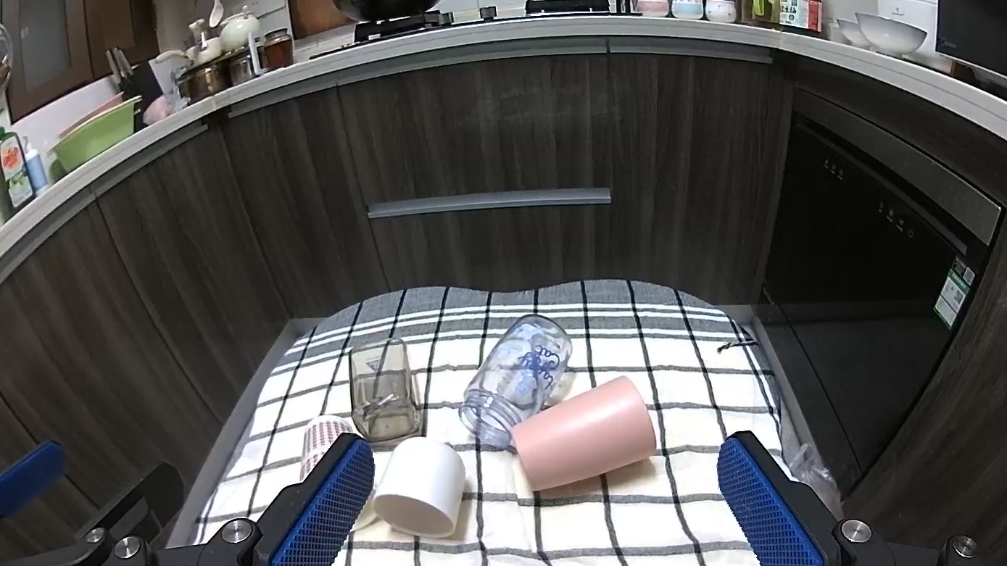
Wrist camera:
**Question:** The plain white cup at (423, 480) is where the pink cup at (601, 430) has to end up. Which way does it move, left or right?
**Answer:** Left

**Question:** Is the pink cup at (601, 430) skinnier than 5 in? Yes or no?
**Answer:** Yes

